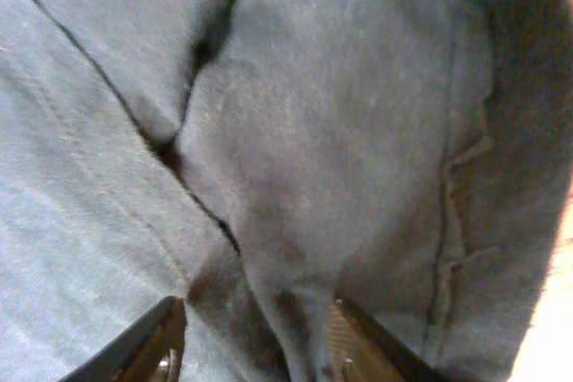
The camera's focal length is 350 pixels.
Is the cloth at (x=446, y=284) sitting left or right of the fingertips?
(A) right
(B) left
(A)
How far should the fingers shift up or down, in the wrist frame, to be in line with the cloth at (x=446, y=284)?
Up 1.5 centimeters
